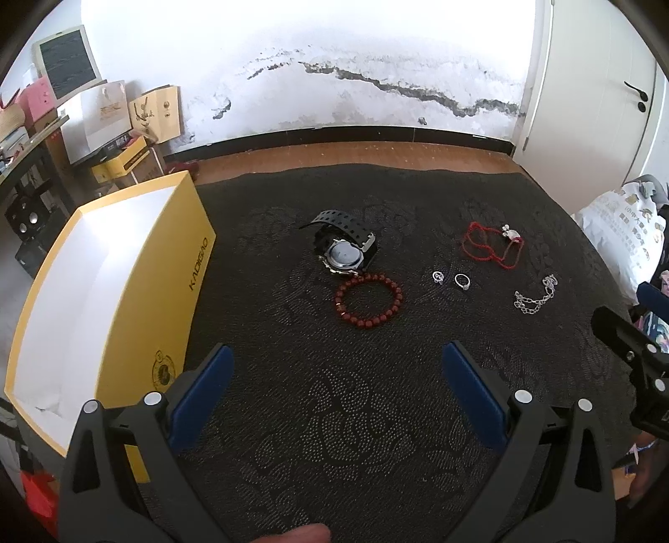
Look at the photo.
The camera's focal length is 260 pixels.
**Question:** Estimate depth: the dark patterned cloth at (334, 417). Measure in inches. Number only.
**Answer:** 7.5

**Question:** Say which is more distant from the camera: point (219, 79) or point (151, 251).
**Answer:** point (219, 79)

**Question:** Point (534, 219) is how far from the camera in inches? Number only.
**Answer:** 13.5

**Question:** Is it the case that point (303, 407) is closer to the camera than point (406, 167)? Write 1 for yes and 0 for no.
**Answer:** 1

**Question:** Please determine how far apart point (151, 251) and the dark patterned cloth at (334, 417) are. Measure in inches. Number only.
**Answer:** 8.3

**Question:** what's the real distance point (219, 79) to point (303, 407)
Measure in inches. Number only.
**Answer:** 63.1

